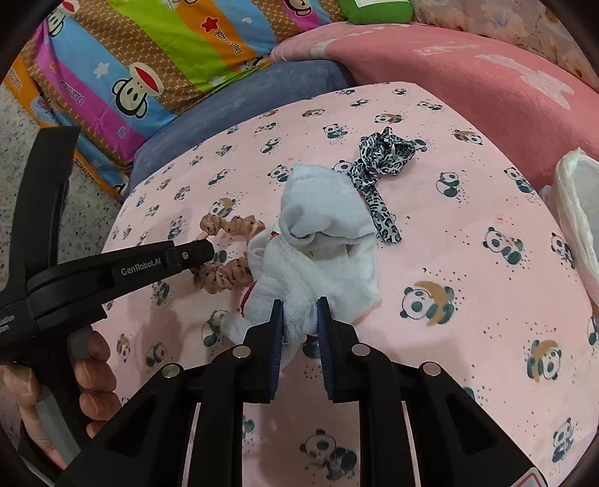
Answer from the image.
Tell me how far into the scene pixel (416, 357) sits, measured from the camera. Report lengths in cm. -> It's 11.0 cm away.
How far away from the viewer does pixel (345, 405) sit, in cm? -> That's 11.0 cm.
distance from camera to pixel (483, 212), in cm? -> 13.6 cm.
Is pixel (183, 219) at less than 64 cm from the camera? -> Yes.
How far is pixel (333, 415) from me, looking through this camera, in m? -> I'd estimate 0.108 m.
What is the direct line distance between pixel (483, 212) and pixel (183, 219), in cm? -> It comes to 30.8 cm.
